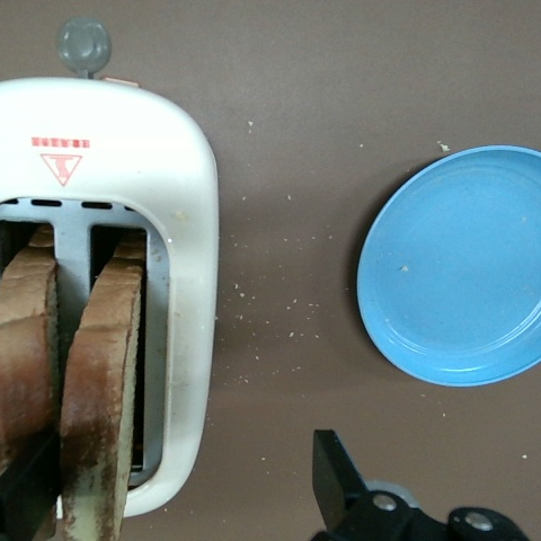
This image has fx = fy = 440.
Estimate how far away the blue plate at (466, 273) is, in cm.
36.6
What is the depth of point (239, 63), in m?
0.32
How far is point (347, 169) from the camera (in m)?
0.35
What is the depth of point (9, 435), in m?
0.14
